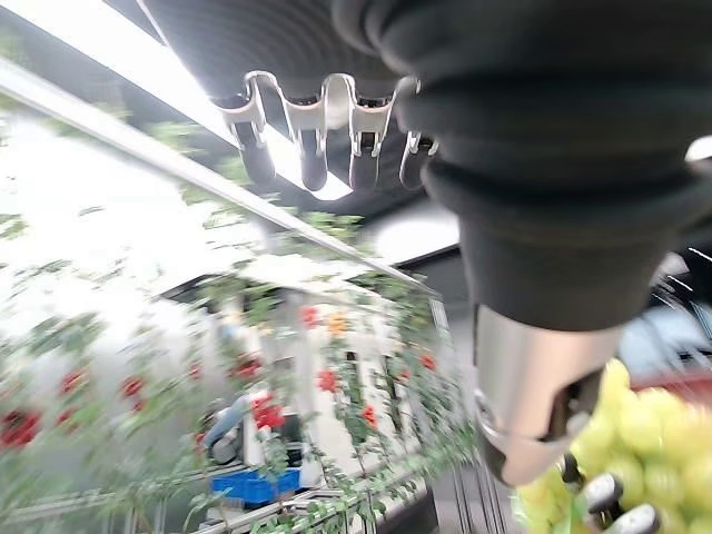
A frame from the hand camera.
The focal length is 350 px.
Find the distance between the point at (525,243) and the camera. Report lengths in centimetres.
Around 6.6 centimetres.
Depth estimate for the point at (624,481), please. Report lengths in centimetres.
I'd estimate 16.0 centimetres.
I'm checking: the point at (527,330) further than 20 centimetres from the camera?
No.
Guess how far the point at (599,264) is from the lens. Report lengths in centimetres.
I'd estimate 6.9 centimetres.
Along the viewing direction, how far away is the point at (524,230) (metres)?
It's roughly 0.064 metres from the lens.
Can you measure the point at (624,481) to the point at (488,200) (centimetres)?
Roughly 17.1 centimetres.
